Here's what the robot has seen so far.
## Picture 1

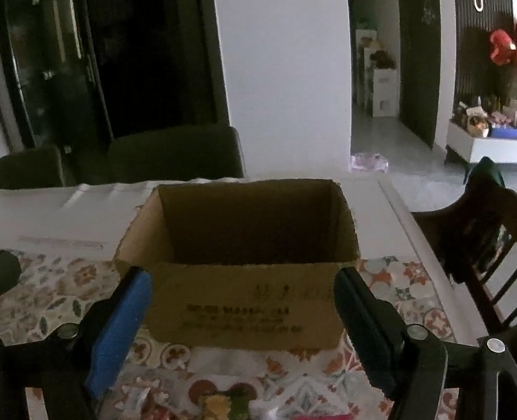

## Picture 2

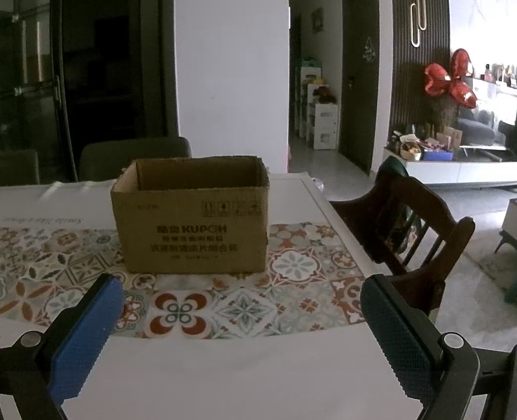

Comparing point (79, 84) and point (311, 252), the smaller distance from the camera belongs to point (311, 252).
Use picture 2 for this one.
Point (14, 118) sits 1441 mm from the camera.
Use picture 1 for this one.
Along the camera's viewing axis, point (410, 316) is 348 mm out.
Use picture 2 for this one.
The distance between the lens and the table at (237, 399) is 281 mm.
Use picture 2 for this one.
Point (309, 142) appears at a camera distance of 3816 mm.
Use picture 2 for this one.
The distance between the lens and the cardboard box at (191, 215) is 419 mm.
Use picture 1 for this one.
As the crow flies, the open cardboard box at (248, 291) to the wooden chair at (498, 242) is 584 mm.
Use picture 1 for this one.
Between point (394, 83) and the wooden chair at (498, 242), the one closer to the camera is the wooden chair at (498, 242).
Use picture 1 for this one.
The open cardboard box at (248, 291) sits 267 mm from the camera.
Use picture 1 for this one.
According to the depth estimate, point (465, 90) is 1881 mm from the camera.
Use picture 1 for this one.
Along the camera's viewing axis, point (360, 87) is 3386 mm out.
